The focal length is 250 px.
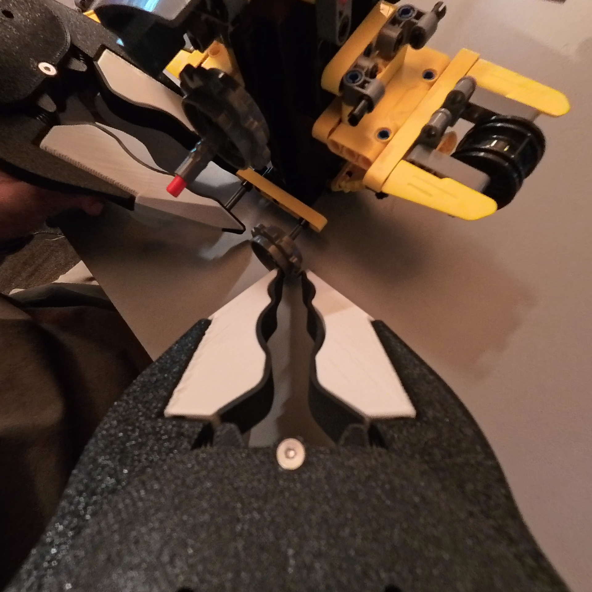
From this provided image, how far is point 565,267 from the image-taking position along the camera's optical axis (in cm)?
14.4

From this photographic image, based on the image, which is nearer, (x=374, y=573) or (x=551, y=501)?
(x=374, y=573)

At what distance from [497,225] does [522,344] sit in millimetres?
73

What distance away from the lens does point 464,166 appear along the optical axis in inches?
3.58

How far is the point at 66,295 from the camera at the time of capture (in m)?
0.284

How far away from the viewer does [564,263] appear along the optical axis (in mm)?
145

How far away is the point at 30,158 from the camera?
111mm

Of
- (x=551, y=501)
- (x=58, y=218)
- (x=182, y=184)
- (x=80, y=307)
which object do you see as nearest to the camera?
(x=182, y=184)

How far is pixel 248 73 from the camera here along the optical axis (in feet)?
0.296

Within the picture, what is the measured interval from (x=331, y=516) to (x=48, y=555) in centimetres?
4.9

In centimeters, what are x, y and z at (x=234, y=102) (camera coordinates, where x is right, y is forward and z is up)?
(-2.0, 8.2, 6.3)

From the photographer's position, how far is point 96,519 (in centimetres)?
4.4

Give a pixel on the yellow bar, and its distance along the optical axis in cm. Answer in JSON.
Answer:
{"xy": [285, 198], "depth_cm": 15.7}

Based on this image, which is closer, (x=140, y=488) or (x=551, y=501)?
(x=140, y=488)

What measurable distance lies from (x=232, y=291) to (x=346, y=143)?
0.117 meters

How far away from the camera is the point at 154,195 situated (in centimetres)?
13.5

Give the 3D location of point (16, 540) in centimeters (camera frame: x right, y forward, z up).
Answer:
(-16.2, 14.4, -14.1)

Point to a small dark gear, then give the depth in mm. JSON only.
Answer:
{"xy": [277, 249], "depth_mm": 138}

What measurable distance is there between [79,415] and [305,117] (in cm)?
25.1
